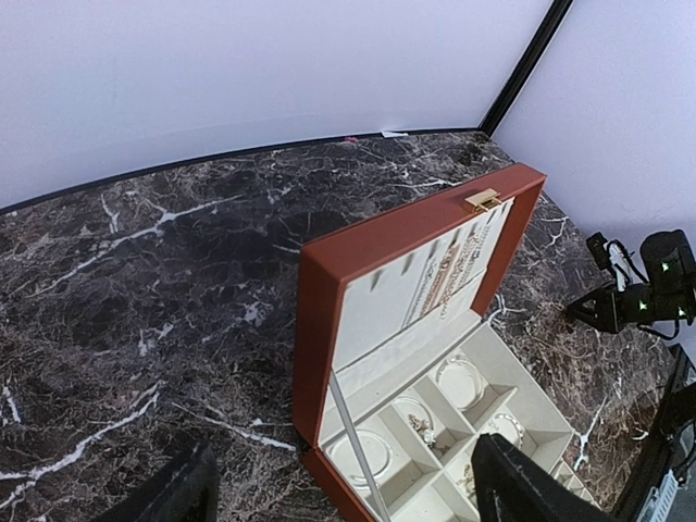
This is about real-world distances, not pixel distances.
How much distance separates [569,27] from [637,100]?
0.231 meters

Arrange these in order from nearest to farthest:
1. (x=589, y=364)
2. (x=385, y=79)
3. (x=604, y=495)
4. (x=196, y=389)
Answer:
(x=196, y=389) → (x=604, y=495) → (x=589, y=364) → (x=385, y=79)

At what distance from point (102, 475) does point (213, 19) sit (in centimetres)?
48.2

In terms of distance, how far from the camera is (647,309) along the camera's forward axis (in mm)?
388

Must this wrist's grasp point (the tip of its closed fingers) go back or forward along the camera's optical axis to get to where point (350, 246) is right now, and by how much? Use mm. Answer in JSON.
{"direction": "forward", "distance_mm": 74}

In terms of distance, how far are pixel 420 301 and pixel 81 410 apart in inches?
12.07

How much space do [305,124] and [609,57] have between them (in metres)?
0.680

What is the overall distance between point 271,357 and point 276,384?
1.11 inches

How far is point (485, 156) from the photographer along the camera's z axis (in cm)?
75.4

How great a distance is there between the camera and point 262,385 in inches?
12.98

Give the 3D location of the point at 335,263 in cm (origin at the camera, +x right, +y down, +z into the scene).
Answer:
(-0.1, 0.0, 15.7)

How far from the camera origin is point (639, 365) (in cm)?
50.3

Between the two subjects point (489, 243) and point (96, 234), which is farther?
point (96, 234)

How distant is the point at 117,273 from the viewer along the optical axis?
1.147 feet

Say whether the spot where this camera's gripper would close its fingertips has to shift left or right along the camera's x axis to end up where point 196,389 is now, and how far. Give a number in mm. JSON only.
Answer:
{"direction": "left", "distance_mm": 131}

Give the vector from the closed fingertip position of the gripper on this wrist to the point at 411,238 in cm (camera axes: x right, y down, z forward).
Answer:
(3.2, -6.5, 8.5)

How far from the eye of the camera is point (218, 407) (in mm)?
304

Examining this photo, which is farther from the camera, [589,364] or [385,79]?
[385,79]

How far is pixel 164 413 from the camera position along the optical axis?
285 mm

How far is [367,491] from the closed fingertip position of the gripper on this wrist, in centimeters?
25.2

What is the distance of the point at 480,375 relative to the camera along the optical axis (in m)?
0.397

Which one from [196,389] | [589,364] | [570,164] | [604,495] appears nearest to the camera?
[196,389]

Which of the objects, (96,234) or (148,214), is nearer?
(96,234)

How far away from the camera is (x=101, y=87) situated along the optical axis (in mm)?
340

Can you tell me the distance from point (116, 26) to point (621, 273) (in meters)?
0.720

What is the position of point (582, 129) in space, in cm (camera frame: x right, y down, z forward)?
(55.8, -30.3, 69.3)

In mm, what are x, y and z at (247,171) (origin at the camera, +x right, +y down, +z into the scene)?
(-127, -127, 499)
